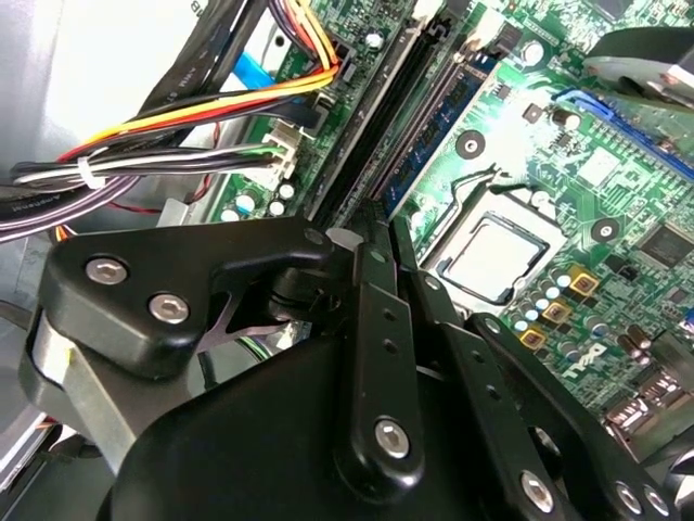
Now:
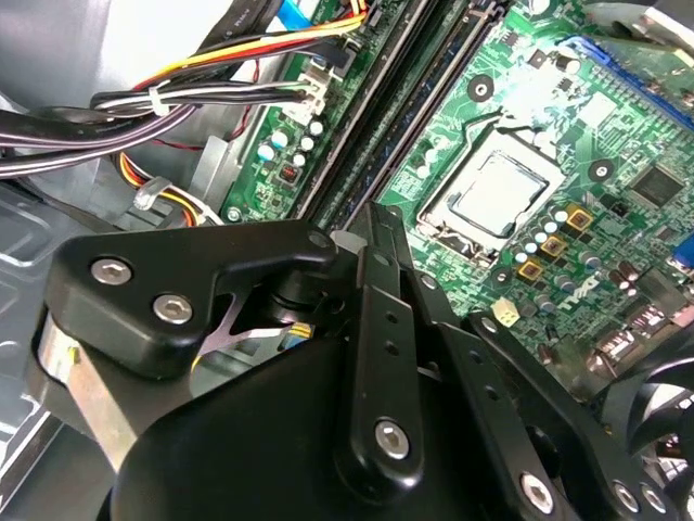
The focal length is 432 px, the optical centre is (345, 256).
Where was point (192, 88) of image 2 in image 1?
[132, 157]
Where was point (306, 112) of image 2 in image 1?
[273, 176]
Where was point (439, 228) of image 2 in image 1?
hidden
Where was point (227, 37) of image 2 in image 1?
[171, 99]
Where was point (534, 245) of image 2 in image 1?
[534, 312]
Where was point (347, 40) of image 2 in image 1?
[319, 96]
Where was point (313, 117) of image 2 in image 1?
[282, 181]
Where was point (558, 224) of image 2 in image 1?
[561, 288]
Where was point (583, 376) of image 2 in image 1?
hidden
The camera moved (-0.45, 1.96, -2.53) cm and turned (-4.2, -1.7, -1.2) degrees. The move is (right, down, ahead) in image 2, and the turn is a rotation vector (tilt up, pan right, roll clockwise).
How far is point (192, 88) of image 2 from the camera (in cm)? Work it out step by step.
Same point in image 1: (132, 157)
Lens distortion: small
Corrected for the turn = (132, 157) rotated by (4.2, 1.7, 1.2) degrees = (146, 120)
Disparity in x = 146 - 192 = -46 px
Pixels from centre = 146 - 345 = -199 px
Depth = (focal length * move right - pixels from centre * move ahead) / disparity = (432 * (-0.45) - (-199) * (-2.53)) / (-46) = (-194.4 - 503.47) / (-46) = -697.87 / (-46) = 15.2 cm
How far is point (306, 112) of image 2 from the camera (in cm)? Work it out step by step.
Same point in image 1: (273, 176)
Lens distortion: small
Corrected for the turn = (273, 176) rotated by (4.2, 1.7, 1.2) degrees = (287, 142)
Disparity in y = 142 - 112 = 30 px
Pixels from centre = 142 - 256 = -114 px
Depth = (focal length * move down - pixels from centre * move ahead) / disparity = (432 * 1.96 - (-114) * (-2.53)) / 30 = (846.72 - 288.42) / 30 = 558.3 / 30 = 18.6 cm
